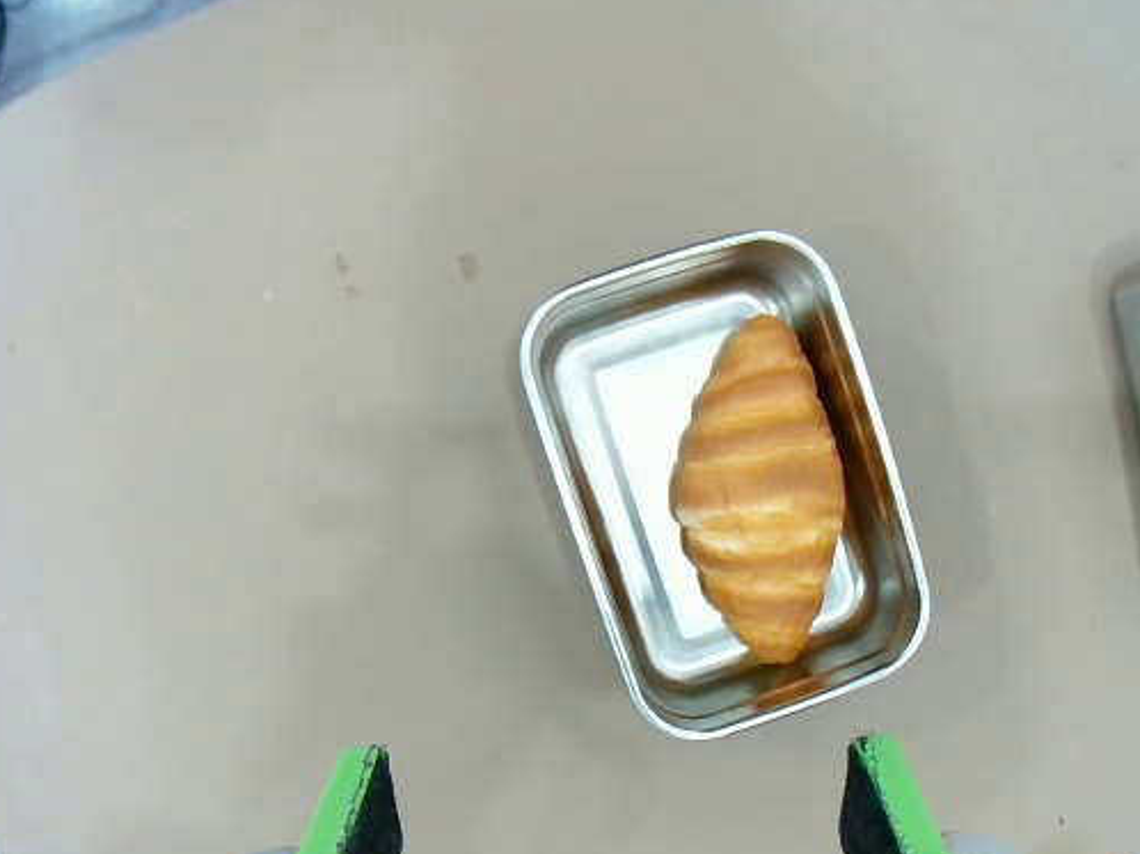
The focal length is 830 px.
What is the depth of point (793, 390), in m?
0.322
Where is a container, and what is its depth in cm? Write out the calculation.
Pixel: (621, 349)
Opposite edges: (655, 260), (803, 705)
Size in the image = √((803 - 655)² + (705 - 260)²) = 469 px
True size ≈ 19.0 cm
Depth = focal length × true size / size in the image = 830 × 19.0 / 469 = 33.6 cm
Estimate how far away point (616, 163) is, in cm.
34.8
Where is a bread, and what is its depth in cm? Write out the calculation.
Pixel: (758, 500)
Opposite edges: (716, 358), (805, 640)
Size in the image = √((805 - 716)² + (640 - 358)²) = 296 px
True size ≈ 12.5 cm
Depth = focal length × true size / size in the image = 830 × 12.5 / 296 = 35.1 cm
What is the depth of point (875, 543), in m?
0.354
